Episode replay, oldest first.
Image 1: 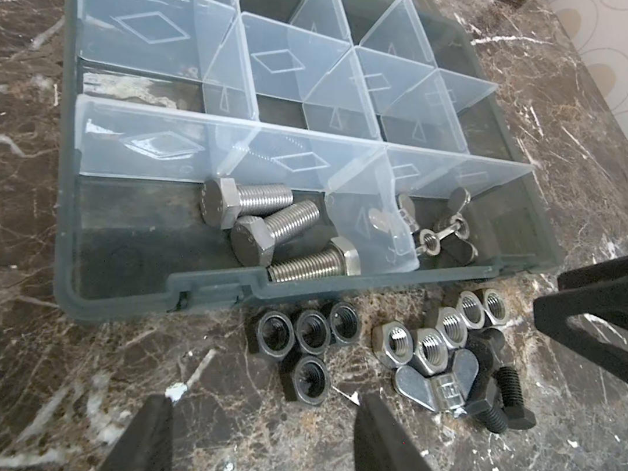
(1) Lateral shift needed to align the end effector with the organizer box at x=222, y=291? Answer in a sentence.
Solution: Lining my fingers up with the organizer box at x=222, y=291 takes a sideways move of 1.4 centimeters to the left.
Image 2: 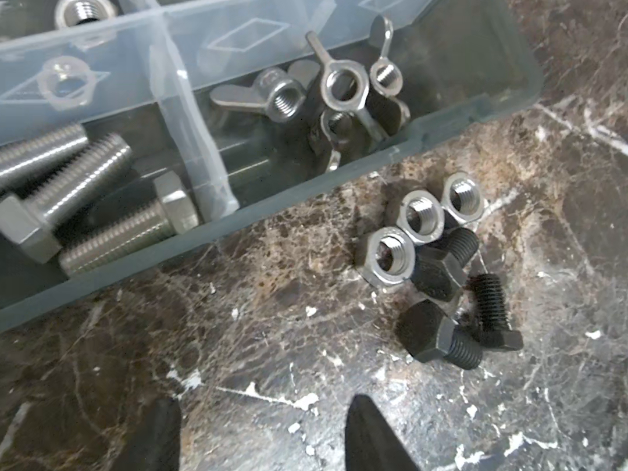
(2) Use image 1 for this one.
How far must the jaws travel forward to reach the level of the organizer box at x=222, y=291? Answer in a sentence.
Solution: The remaining forward travel before the fingers are even with the organizer box at x=222, y=291 is 5.6 centimeters.
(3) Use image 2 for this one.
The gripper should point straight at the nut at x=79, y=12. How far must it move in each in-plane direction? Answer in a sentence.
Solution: Getting the TCP in line with the nut at x=79, y=12 takes 7.5 centimeters to the left and 7.8 centimeters up.
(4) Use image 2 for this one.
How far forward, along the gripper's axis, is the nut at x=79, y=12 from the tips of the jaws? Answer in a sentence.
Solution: The approach depth from the fingertips to the nut at x=79, y=12 is about 11.8 centimeters.
